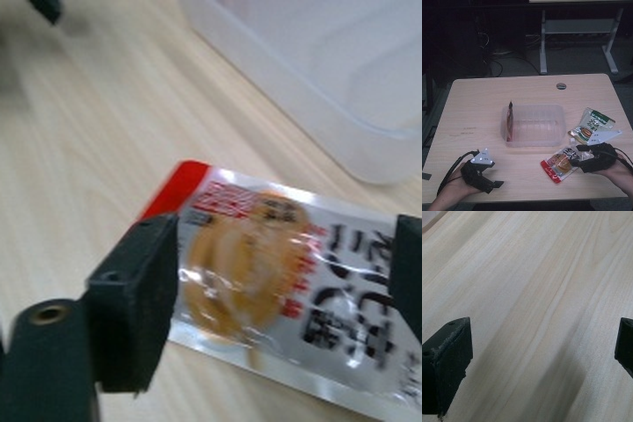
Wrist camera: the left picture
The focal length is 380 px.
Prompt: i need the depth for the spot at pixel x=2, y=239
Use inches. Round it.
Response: It's about 9 in away.

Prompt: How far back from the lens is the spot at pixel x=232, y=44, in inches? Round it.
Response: The depth is 9 in.

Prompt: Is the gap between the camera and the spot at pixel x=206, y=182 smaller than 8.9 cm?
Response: nope

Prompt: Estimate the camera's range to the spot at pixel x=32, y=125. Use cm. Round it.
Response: I'd estimate 27 cm.

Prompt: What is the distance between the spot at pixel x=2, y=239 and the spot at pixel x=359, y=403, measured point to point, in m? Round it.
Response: 0.20 m

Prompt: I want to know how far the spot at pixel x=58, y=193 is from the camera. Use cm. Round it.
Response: Around 24 cm.

